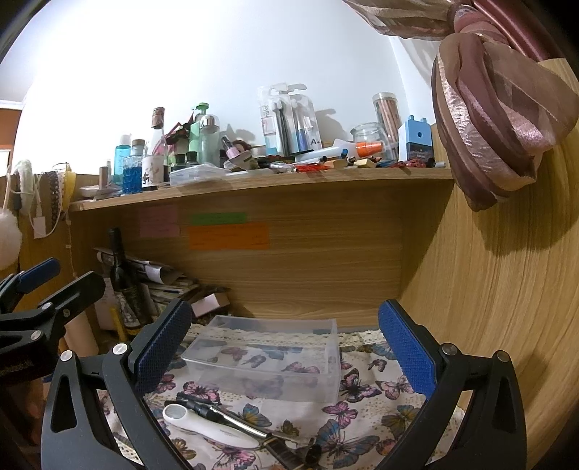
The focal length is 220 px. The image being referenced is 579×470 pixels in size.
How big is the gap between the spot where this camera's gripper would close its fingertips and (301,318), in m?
0.442

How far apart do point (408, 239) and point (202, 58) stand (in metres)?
0.739

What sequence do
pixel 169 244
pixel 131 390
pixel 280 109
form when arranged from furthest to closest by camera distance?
pixel 169 244
pixel 280 109
pixel 131 390

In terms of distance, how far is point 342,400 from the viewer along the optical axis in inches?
11.25

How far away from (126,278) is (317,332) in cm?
43.3

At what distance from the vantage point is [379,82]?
42.3 centimetres

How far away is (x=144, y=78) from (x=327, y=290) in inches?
34.68

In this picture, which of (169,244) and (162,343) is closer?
(162,343)

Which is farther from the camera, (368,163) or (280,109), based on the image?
(280,109)

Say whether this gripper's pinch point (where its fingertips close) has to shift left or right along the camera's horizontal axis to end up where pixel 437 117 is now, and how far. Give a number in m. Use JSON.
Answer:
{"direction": "right", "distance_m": 0.128}

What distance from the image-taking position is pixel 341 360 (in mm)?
387

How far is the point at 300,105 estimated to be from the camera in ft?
1.366

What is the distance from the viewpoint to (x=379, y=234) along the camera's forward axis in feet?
1.563

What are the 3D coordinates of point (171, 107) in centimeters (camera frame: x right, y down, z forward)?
(-32.5, -38.5, 50.2)

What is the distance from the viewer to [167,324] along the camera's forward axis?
8.2cm

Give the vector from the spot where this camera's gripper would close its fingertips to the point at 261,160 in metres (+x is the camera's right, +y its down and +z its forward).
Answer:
(-0.033, -0.147, 0.164)

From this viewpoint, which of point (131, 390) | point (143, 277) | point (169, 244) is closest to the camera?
point (131, 390)

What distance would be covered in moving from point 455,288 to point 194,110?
605 mm

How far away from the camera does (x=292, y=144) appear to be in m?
0.434

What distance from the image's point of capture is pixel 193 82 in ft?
1.576

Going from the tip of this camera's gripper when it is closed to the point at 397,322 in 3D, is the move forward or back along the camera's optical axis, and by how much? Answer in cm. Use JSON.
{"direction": "back", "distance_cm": 4.1}

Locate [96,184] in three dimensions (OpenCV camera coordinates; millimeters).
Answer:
(-508, -152, 434)

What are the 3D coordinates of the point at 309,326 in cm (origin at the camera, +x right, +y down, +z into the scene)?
(5.1, 17.5, 43.5)

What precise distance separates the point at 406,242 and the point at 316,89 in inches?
16.56

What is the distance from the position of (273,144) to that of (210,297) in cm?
36.6

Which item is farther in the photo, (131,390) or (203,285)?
(203,285)

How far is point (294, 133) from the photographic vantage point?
1.405ft
